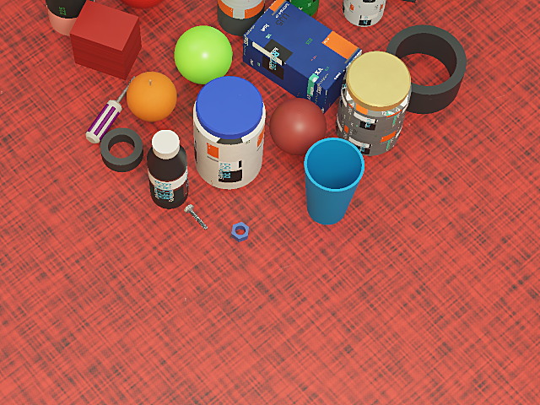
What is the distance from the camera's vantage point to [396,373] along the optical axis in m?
1.45

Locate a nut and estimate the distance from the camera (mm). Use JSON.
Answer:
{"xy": [240, 227], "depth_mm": 1510}

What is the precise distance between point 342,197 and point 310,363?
0.19m

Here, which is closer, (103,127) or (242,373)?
(242,373)

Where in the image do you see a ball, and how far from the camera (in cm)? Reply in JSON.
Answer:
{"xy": [297, 126], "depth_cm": 150.2}

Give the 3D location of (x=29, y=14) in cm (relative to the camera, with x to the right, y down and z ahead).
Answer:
(-30.6, -23.9, 163.0)

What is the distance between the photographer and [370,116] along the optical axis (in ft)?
4.82

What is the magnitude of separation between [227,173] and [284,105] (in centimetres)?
10.9

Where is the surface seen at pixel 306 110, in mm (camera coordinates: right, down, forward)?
(43, -108, 1508)

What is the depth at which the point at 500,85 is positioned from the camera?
5.288 feet

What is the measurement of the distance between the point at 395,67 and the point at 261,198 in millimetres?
224

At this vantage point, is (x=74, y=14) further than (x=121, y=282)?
Yes

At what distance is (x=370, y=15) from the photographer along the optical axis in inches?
63.56

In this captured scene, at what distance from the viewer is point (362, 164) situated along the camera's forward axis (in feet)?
4.69

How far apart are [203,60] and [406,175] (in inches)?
11.08

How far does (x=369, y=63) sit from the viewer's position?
1.47m

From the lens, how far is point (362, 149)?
1.54 m

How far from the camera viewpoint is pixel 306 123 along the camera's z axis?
1504 millimetres
